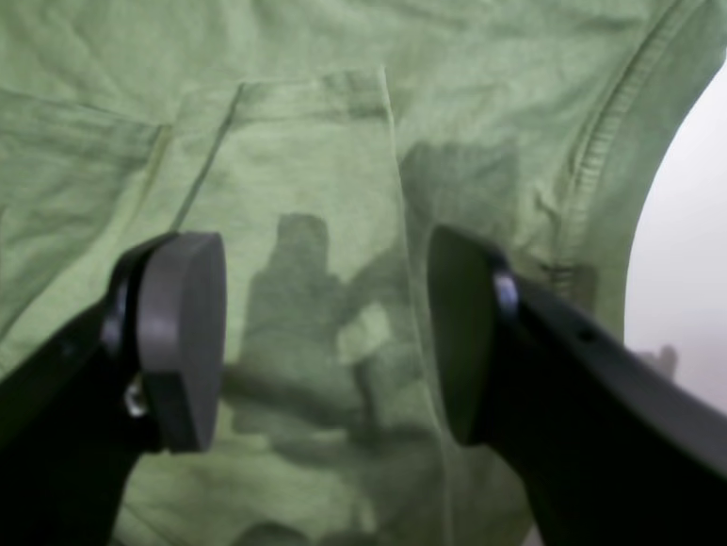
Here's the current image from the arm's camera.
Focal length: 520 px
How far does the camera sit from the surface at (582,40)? Approximately 20.2 cm.
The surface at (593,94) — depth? Roughly 20.1 cm from the viewpoint.
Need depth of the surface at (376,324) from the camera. That's 20.6 cm.
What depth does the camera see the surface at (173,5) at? Roughly 20.4 cm.
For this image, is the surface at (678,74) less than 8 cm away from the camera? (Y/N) N
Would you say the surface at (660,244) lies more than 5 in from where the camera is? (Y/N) Y
